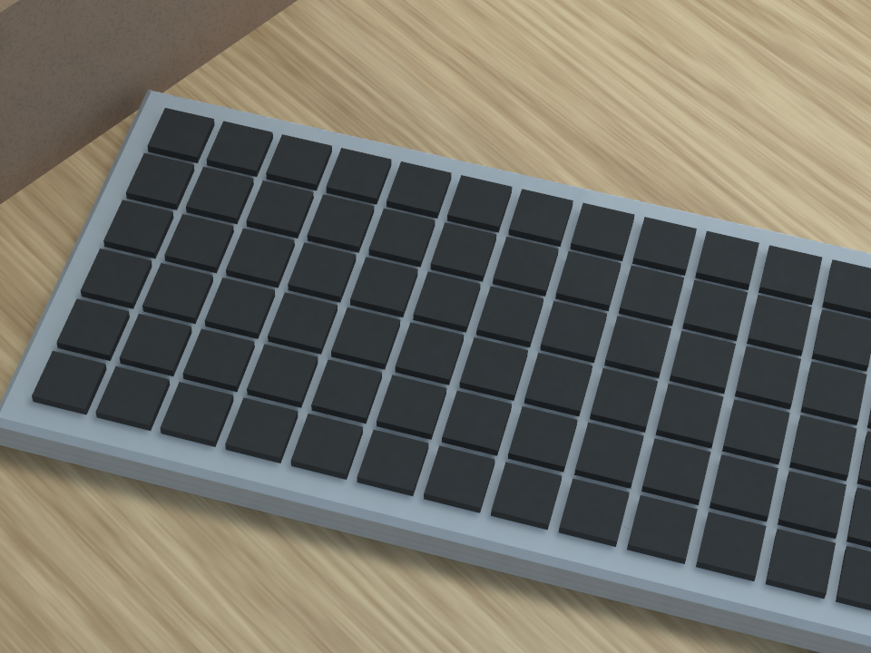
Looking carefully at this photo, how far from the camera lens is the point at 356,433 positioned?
0.578 metres

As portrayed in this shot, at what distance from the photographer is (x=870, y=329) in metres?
0.603

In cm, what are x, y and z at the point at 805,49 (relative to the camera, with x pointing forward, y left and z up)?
(68.8, -12.2, 9.2)

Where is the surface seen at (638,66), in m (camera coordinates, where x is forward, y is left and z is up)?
(0.682, -0.066, 0.085)

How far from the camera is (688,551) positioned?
0.563m

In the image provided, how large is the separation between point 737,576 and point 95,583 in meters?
0.174

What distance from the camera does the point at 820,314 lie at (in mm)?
609

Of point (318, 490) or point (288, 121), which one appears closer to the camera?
point (318, 490)

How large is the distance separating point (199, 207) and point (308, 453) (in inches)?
3.66

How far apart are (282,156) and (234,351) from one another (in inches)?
2.87

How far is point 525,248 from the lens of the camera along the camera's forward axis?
0.617 m

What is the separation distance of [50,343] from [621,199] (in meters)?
0.176

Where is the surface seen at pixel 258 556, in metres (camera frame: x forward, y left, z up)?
(0.575, 0.049, -0.064)

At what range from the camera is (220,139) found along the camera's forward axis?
2.094 ft

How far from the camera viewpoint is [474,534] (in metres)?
0.564

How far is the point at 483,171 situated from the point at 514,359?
72 millimetres

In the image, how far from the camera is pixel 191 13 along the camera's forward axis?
656 millimetres

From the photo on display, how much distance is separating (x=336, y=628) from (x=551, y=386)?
3.61 inches

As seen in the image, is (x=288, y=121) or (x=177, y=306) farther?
(x=288, y=121)

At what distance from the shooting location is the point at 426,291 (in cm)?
60.7
